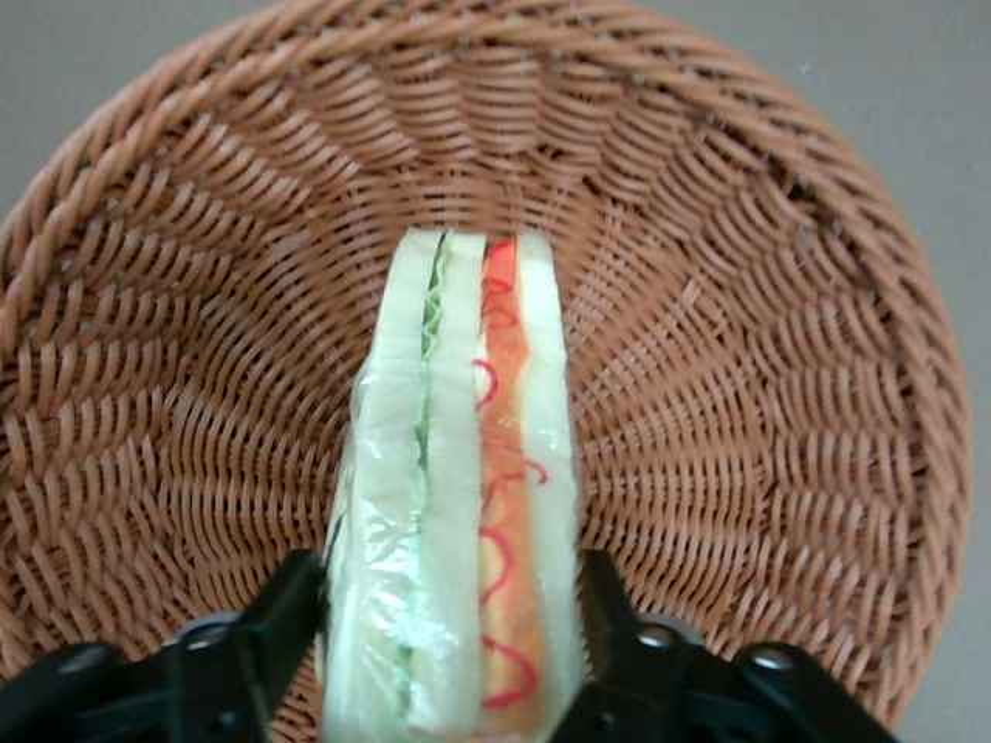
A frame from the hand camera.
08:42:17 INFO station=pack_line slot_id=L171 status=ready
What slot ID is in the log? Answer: The slot ID is L171.
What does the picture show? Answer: A black gripper is around a plastic-wrapped sandwich above or inside a round brown wicker basket.
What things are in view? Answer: A wrapped sandwich, a wicker basket, black gripper fingers
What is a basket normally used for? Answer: It is used for holding or carrying things.
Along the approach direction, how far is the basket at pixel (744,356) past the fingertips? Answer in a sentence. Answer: Along the tool axis, the basket at pixel (744,356) sits beyond the tool tip by 0.054 m.
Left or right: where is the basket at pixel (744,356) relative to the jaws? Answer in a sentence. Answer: Measured against the claw, the basket at pixel (744,356) lies right.
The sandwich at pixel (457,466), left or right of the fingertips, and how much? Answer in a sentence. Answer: Laterally, the sandwich at pixel (457,466) lies away from the gripper tips by 0.002 m to the right.
